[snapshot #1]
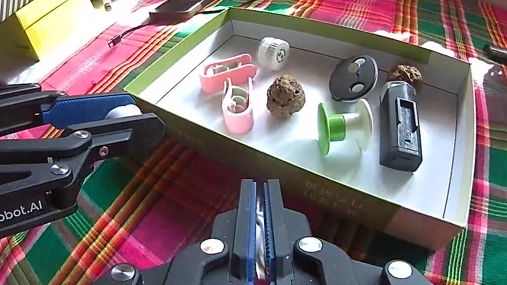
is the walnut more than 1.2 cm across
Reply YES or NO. YES
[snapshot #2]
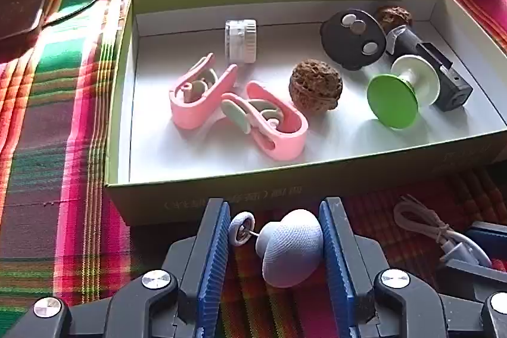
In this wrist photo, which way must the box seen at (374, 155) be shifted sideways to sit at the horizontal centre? left
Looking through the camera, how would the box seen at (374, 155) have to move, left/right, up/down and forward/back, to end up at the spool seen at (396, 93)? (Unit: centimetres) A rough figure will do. right by 2, up by 3, forward by 4
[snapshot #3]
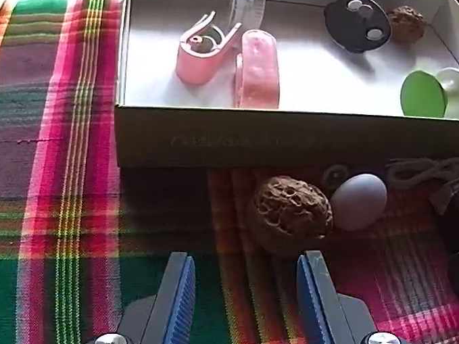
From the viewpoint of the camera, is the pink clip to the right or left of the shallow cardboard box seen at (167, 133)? right
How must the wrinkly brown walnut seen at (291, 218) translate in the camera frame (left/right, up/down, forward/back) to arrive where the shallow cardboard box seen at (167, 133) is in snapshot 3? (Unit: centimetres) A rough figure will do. left by 4, up by 3, forward by 1
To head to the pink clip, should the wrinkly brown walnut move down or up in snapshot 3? up
